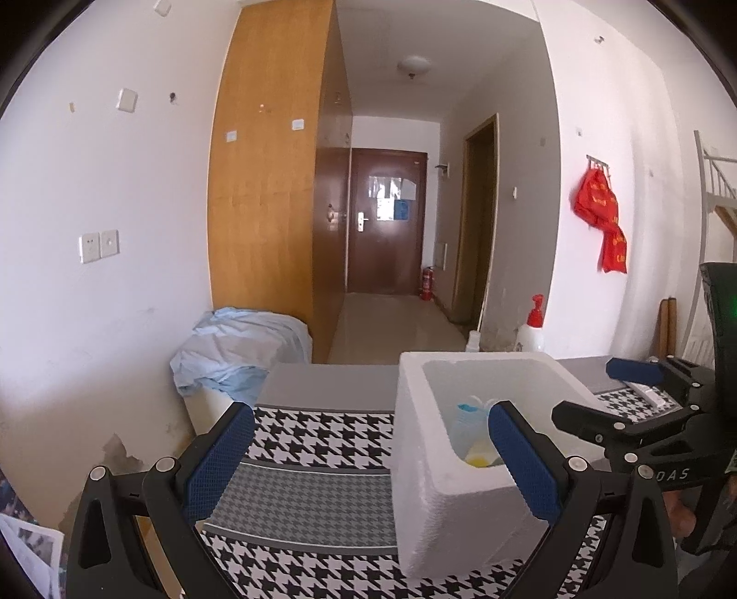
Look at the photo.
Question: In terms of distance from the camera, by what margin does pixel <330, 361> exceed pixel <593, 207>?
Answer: Approximately 1.08 m

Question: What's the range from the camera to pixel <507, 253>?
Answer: Approximately 1.78 m

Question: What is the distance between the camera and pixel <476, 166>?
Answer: Approximately 2.34 m

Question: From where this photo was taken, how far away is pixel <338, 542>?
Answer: Approximately 0.22 m

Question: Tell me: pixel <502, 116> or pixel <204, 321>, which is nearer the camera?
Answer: Pixel <204, 321>

